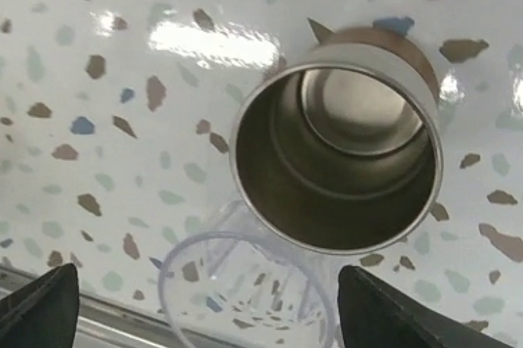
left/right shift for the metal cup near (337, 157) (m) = right 0.065
